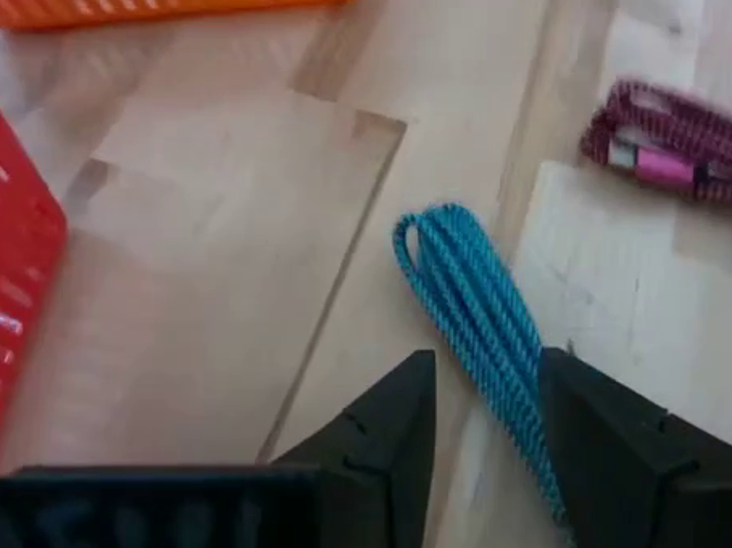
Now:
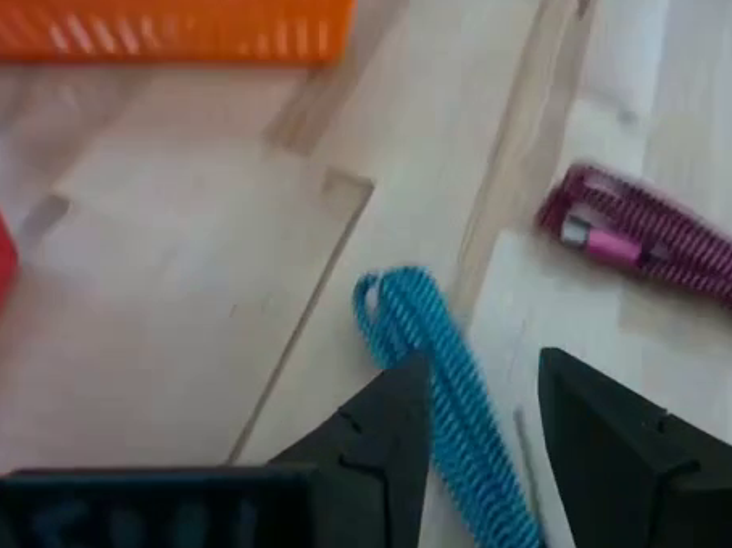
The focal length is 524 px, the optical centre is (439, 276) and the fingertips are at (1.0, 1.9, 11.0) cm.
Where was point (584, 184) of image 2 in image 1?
[630, 103]
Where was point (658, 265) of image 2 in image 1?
[716, 184]
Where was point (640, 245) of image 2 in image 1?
[694, 165]
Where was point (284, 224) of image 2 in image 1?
[318, 173]
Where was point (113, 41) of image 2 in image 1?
out of view
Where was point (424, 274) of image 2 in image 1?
[464, 211]
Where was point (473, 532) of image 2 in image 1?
[531, 467]
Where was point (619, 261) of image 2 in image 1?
[673, 184]
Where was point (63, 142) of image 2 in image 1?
[96, 107]
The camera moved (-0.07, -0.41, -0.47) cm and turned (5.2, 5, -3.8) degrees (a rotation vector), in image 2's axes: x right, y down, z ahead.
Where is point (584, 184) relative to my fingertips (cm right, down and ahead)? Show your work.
In image 1: (630, 103)
Lens distortion: small, but the parallax is too slight for a reliable depth
Depth: about 16.3 cm
Right of the camera = (x - centre x) * depth / focal length = (584 - 439) * 16.3 / 524 = 4.5 cm
Down from the camera = (y - centre y) * depth / focal length = (184 - 276) * 16.3 / 524 = -2.9 cm
Offset = (right, down, depth) - fingertips = (4.5, -2.9, 16.3) - (1.0, 1.9, 11.0) = (3.5, -4.8, 5.3) cm
Between the fingers? no
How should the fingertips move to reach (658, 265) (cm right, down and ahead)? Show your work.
In image 1: (716, 184)
Lens distortion: small
Corrected for the turn = (716, 184) rotated by (-5.2, -5, 3.8) degrees = (661, 251)
Disparity in y = 251 - 265 = -14 px
Pixels from centre = 251 - 276 = -25 px
Depth = (focal length * move down - pixels from centre * move ahead) / disparity = (524 * (-0.41) - (-25) * (-0.47)) / (-14) = (-214.84 - 11.75) / (-14) = -226.59 / (-14) = 16.2 cm
Right of the camera = (x - centre x) * depth / focal length = (658 - 439) * 16.2 / 524 = 6.8 cm
Down from the camera = (y - centre y) * depth / focal length = (265 - 276) * 16.2 / 524 = -0.3 cm
Offset = (right, down, depth) - fingertips = (6.8, -0.3, 16.2) - (1.0, 1.9, 11.0) = (5.8, -2.2, 5.2) cm
Between the fingers? no
